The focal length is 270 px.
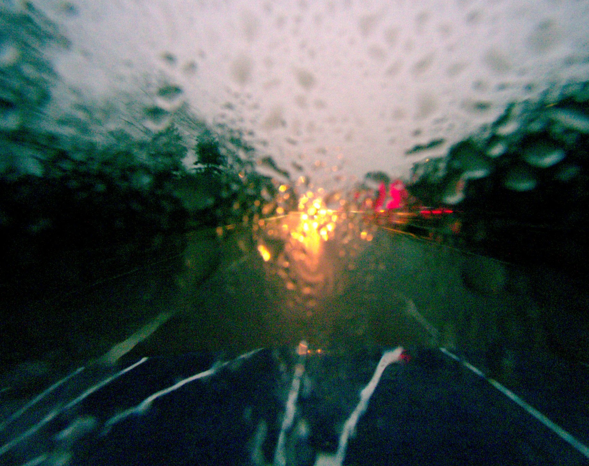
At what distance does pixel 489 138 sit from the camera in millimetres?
34556

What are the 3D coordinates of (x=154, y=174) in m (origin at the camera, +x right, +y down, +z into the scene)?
(-13.64, -5.80, 26.52)

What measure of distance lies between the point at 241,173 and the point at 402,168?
40865 mm

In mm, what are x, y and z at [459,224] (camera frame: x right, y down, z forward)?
(7685, -406, 12191)

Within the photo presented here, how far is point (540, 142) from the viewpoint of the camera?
92.3 feet

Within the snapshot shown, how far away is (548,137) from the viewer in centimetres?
2579

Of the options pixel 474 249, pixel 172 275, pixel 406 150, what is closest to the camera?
pixel 172 275

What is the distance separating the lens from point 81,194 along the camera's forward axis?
126ft

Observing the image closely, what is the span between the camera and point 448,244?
10949 millimetres

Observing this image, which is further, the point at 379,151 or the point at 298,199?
the point at 379,151

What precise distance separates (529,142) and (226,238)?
3520 cm

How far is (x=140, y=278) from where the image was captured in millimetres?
7987

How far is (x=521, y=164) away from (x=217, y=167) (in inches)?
1708

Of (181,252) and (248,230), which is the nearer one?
(181,252)

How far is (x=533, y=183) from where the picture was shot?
32.0 metres

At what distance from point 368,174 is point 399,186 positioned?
8.59ft

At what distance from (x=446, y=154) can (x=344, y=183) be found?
3805 cm

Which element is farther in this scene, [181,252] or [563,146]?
[563,146]

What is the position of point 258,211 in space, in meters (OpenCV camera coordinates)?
(-8.52, -5.28, 64.28)

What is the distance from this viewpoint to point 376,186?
2124cm

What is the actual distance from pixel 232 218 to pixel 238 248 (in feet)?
104

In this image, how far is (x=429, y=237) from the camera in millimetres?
13047

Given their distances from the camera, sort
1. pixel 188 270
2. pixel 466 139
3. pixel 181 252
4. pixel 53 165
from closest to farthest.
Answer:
pixel 188 270 → pixel 181 252 → pixel 53 165 → pixel 466 139
